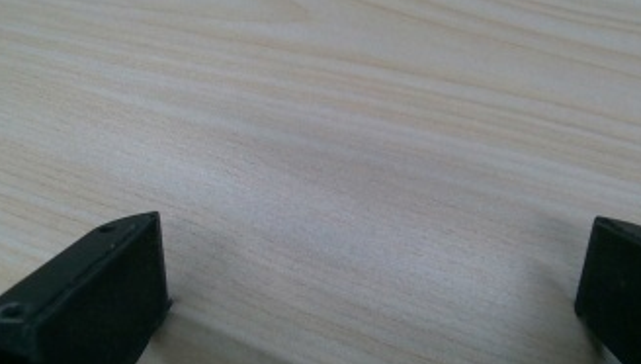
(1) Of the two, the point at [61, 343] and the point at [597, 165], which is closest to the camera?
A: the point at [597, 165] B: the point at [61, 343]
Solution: B
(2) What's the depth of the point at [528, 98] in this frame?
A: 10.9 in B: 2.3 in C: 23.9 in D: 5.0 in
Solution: D
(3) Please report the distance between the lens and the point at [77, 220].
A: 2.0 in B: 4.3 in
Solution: B
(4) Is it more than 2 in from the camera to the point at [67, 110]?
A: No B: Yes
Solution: B
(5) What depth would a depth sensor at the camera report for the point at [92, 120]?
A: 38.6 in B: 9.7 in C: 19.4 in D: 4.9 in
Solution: D
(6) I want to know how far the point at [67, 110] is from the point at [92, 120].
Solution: 0.4 in.
